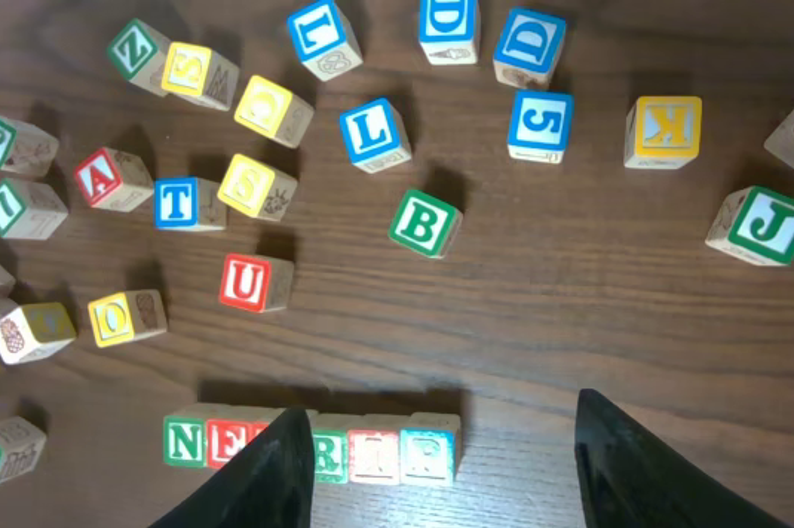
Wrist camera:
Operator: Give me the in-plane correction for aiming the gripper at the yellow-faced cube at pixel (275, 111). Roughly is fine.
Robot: Roughly 0.09 metres to the left and 0.04 metres up.
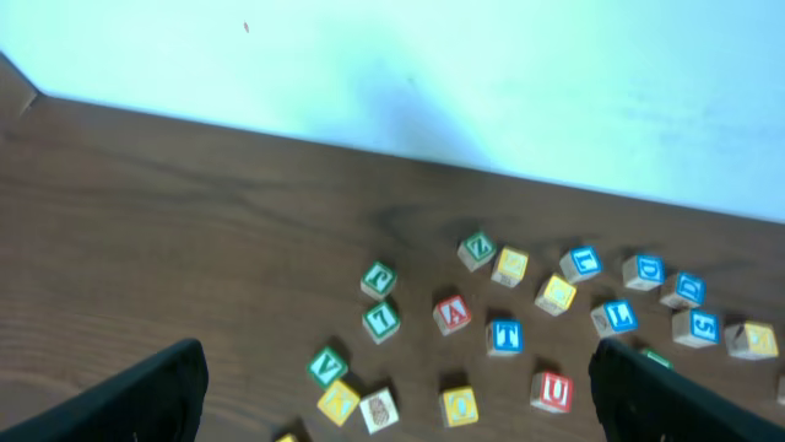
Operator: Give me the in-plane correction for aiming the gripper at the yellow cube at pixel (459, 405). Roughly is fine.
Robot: Roughly 0.06 metres to the right and 0.26 metres down.
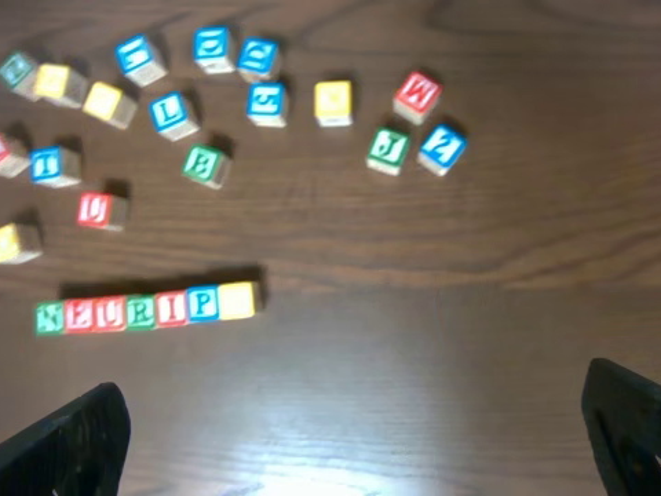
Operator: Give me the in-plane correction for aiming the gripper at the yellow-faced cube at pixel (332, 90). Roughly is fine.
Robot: Roughly 0.01 metres to the left and 0.03 metres up.
